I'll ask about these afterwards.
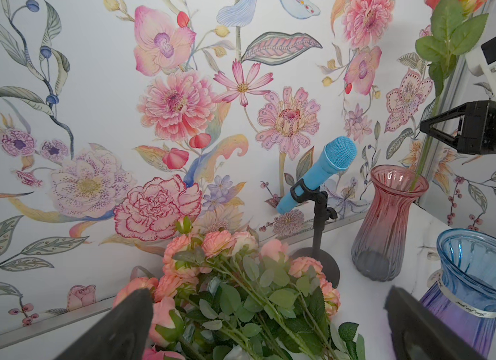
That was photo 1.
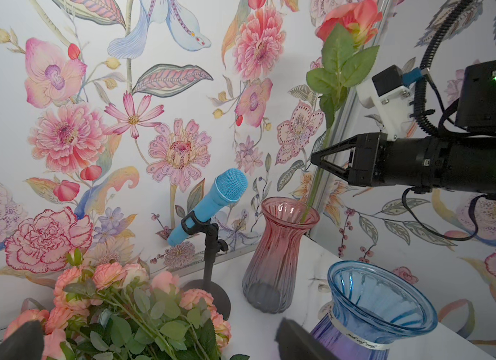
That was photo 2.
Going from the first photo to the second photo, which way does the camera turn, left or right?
Right.
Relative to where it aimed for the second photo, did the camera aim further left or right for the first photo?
Left.
